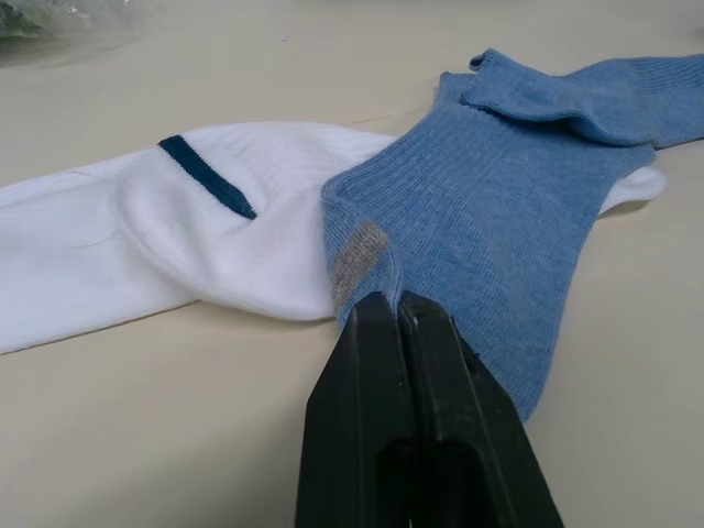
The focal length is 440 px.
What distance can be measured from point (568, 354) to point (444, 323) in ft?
0.212

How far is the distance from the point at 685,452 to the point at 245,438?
10.9cm

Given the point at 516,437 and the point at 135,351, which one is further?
the point at 135,351

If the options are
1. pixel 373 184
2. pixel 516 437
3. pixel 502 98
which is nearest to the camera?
pixel 516 437

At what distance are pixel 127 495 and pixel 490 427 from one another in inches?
3.22

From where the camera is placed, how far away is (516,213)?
151 mm

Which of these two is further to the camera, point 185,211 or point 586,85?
point 586,85

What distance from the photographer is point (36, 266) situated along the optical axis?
124mm

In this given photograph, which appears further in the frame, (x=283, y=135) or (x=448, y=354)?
(x=283, y=135)

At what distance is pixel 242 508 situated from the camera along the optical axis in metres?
0.093

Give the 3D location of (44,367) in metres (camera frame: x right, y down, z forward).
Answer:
(-0.081, 0.028, 0.113)

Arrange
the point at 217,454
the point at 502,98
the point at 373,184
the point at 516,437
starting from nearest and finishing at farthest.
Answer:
the point at 516,437 → the point at 217,454 → the point at 373,184 → the point at 502,98

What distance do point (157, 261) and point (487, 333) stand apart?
8.8 centimetres

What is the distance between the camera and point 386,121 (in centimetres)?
21.2

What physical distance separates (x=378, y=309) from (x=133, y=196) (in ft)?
0.272

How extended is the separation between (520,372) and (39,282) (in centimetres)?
13.4

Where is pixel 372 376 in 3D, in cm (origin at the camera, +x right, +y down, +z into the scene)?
(0.3, 1.7, 6.5)

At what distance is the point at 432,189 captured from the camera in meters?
0.147

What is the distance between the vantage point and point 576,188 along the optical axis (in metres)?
0.161

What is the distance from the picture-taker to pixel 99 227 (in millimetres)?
132

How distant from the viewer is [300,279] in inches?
4.68

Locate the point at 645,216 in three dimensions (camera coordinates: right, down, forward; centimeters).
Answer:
(11.8, -1.9, 17.3)

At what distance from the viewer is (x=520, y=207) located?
0.154m
